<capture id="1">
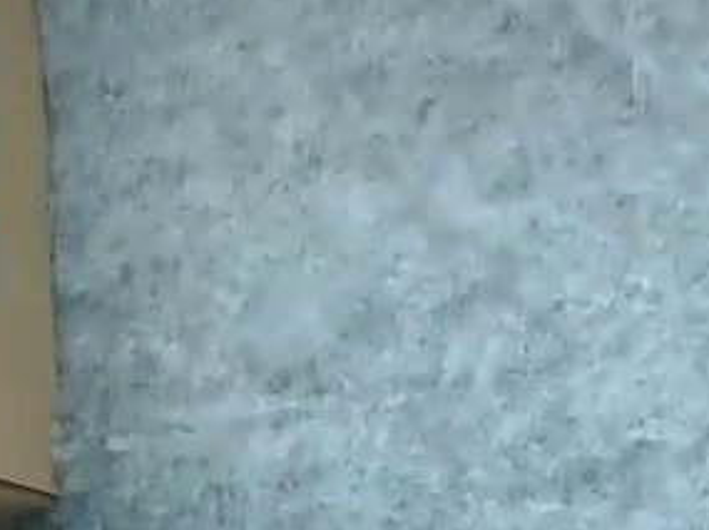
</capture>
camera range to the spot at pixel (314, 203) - 8 inches
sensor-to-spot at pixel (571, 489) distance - 7 inches
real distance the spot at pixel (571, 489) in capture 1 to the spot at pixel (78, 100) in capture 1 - 5 inches
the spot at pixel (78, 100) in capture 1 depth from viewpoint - 9 inches
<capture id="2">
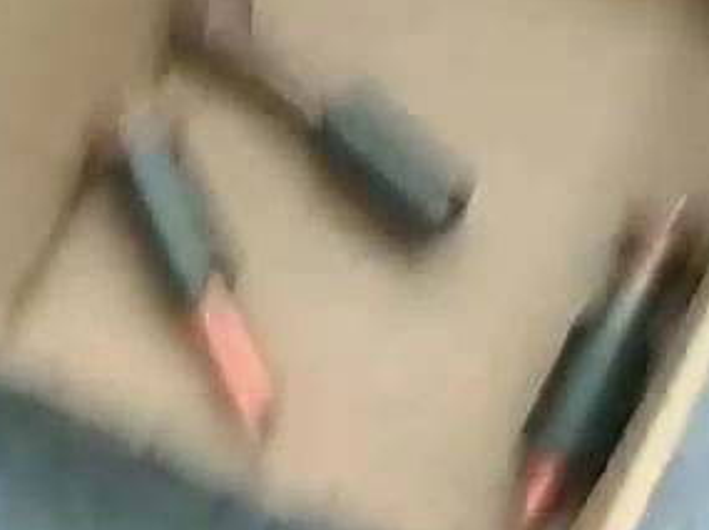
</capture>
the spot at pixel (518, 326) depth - 9 inches
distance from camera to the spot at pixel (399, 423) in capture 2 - 9 inches
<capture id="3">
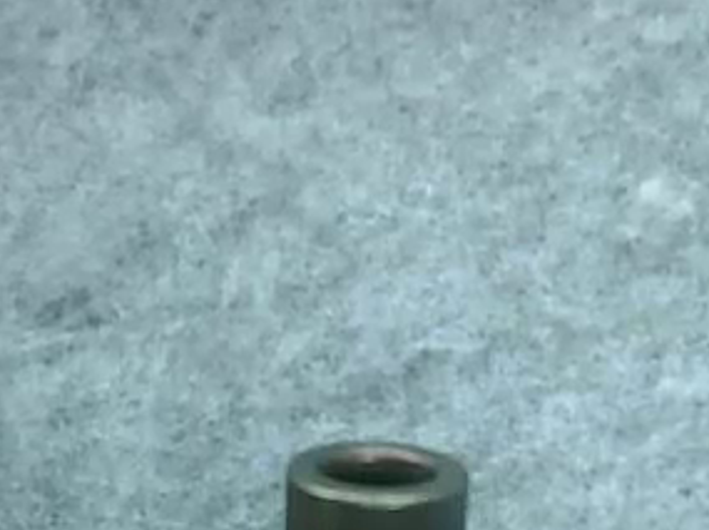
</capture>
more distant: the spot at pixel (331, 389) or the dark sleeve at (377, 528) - the spot at pixel (331, 389)
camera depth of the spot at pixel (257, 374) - 7 inches
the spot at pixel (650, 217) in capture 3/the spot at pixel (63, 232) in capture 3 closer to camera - the spot at pixel (650, 217) in capture 3
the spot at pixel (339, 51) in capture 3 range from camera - 8 inches
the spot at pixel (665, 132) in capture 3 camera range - 7 inches
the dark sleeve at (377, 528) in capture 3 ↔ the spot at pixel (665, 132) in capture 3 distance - 4 inches
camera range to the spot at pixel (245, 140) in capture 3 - 8 inches
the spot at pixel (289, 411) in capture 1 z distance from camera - 8 inches
